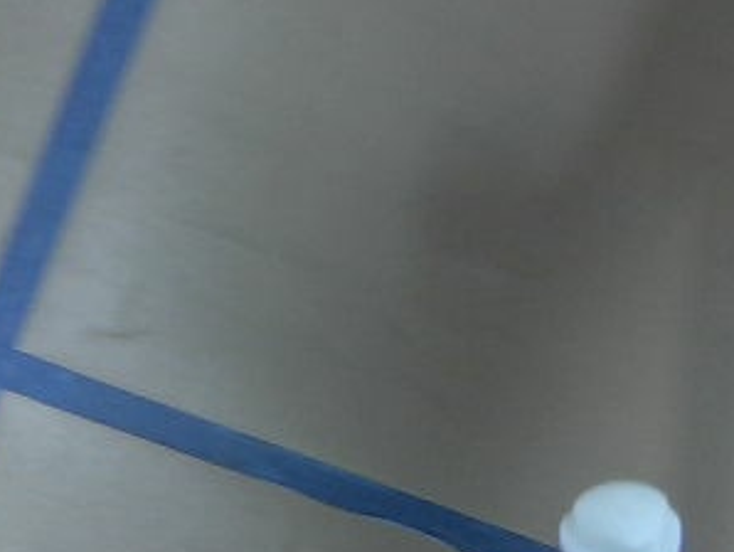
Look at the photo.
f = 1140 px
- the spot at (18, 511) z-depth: 0.291 meters
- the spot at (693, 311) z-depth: 0.270 meters
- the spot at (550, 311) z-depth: 0.271 meters
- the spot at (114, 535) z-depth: 0.293 meters
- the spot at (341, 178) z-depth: 0.262 meters
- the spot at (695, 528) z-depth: 0.289 meters
